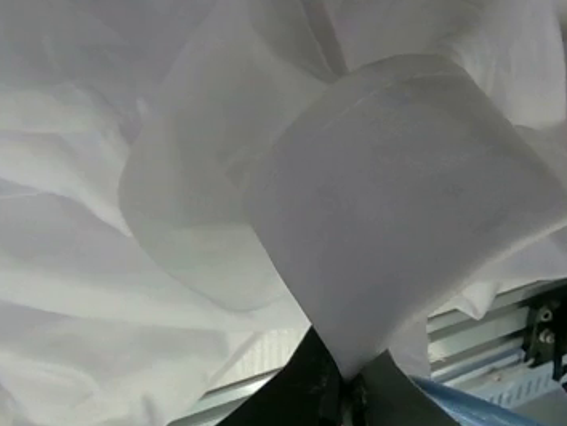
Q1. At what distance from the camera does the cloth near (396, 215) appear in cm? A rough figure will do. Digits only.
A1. 11

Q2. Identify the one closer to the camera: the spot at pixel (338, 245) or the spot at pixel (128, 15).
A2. spot at pixel (338, 245)

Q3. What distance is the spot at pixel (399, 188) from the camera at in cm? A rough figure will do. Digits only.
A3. 11

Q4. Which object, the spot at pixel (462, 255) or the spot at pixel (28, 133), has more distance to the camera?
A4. spot at pixel (28, 133)

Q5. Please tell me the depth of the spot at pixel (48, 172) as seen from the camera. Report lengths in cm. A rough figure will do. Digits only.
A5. 28

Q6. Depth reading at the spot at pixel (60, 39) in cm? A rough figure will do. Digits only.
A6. 27

